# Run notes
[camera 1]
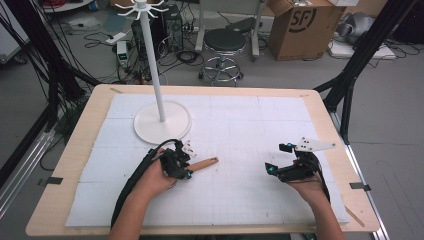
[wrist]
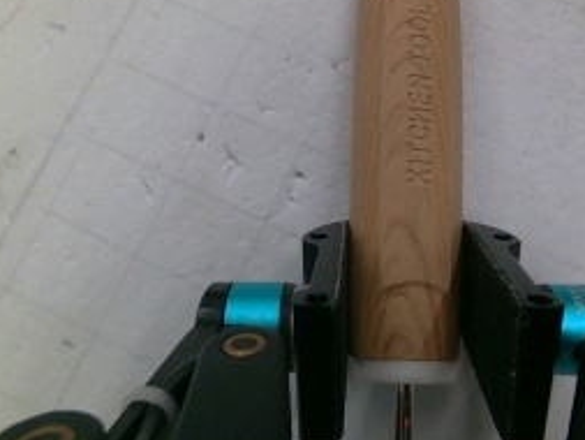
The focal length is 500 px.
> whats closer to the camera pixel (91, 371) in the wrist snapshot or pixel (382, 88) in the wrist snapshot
pixel (382, 88) in the wrist snapshot
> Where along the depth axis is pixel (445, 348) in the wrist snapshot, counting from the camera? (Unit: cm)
Estimated at 7.9 cm.
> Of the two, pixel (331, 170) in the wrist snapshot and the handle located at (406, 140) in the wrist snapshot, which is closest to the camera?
It looks like the handle located at (406, 140) in the wrist snapshot is nearer.
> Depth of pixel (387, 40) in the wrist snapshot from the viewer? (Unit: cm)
Maybe 9.2 cm.
